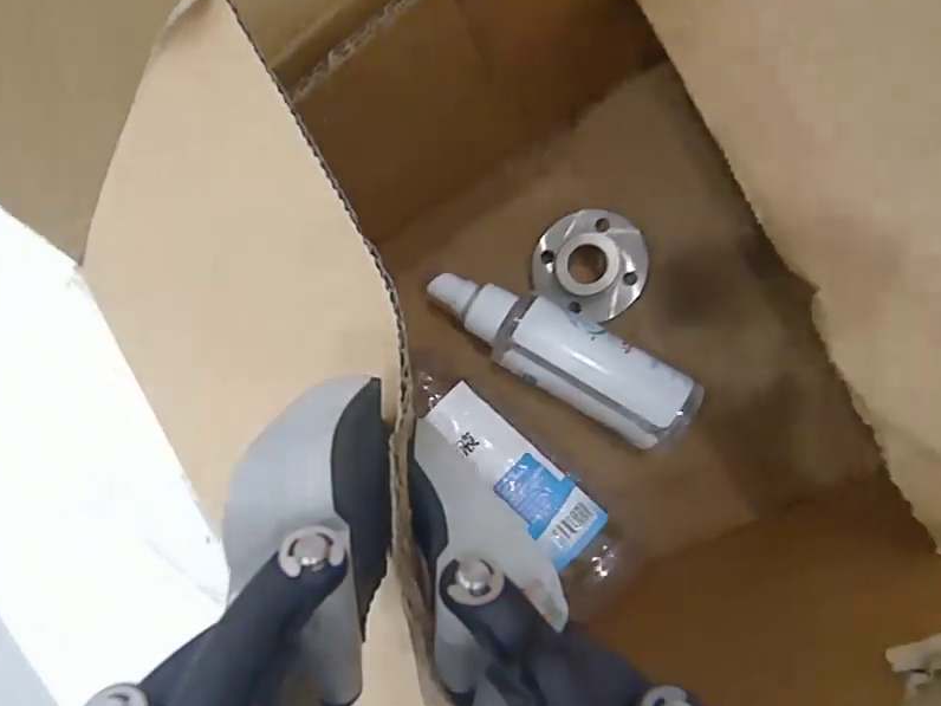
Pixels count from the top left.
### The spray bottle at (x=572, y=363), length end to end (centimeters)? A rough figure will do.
14 centimeters.

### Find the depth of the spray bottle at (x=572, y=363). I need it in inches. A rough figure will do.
10 inches.

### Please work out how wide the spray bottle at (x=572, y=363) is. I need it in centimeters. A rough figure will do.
4 centimeters.

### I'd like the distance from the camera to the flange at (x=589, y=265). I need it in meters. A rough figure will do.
0.27 meters.

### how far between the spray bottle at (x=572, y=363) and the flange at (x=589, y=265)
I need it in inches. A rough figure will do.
2 inches.

